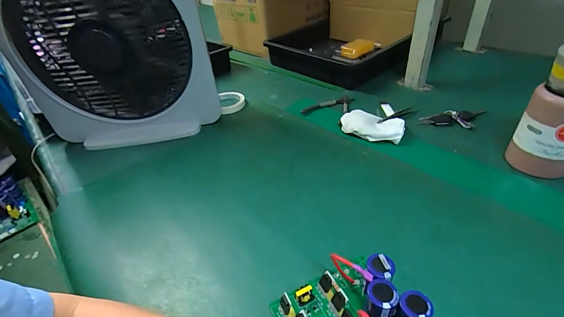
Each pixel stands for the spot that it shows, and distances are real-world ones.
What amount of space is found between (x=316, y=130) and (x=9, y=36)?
1.959 feet

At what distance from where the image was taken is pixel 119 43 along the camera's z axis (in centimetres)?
52.0

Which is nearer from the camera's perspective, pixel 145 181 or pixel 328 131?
pixel 145 181

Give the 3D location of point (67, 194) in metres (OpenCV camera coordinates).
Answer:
(-0.394, 0.065, 0.534)

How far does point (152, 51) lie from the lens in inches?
22.56

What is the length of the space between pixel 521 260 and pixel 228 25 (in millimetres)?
992

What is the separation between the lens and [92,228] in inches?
17.94

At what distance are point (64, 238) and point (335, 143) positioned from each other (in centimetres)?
49.1

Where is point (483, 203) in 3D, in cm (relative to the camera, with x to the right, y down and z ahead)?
(31.1, 6.9, 44.9)

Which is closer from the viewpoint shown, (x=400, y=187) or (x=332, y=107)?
(x=400, y=187)

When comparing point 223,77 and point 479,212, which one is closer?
point 479,212

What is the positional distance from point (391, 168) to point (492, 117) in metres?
0.308

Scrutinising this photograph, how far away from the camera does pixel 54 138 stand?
667 millimetres

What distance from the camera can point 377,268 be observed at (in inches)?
12.35

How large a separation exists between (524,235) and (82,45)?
760 mm

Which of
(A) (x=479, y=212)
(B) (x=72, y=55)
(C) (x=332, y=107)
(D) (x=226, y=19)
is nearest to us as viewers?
(A) (x=479, y=212)

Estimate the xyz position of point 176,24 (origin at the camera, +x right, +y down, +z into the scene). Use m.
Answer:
(-0.194, -0.248, 0.537)

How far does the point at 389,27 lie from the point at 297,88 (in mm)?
456

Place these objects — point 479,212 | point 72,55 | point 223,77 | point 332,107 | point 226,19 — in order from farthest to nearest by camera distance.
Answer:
point 226,19 > point 223,77 > point 332,107 > point 72,55 > point 479,212

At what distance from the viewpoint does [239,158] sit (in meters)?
0.604

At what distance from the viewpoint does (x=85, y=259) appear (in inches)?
16.29

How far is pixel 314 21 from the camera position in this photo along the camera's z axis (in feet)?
3.249

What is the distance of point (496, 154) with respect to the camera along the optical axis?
530 mm
